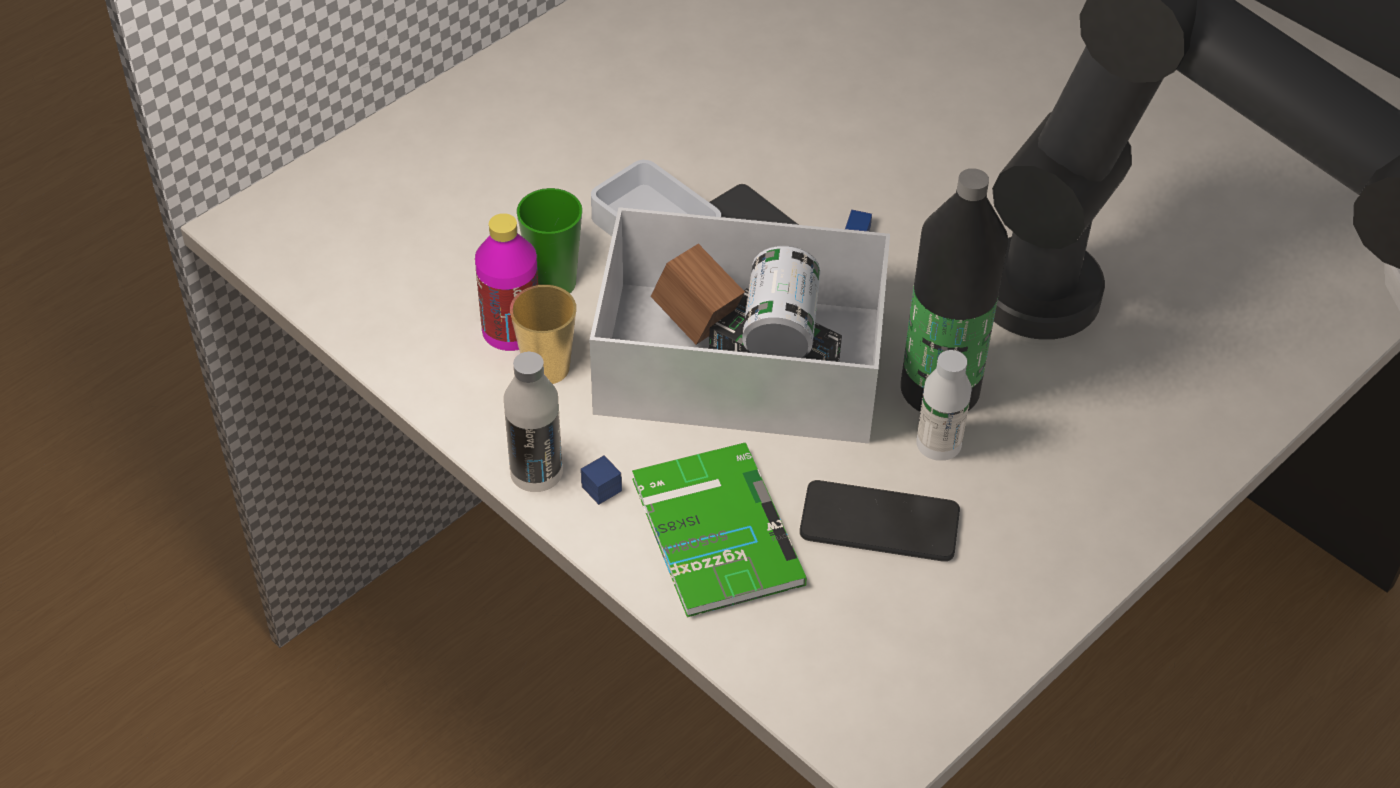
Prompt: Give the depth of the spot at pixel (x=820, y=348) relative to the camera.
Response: It's about 2.14 meters away.

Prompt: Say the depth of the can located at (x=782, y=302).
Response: About 2.08 meters from the camera.

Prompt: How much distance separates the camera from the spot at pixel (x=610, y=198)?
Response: The camera is 2.37 meters from the spot at pixel (x=610, y=198).

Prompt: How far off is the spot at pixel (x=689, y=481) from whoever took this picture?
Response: 2.09 meters or so.

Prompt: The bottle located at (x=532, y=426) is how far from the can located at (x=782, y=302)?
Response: 0.29 meters or so.

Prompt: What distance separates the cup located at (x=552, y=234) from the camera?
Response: It's 2.18 meters away.

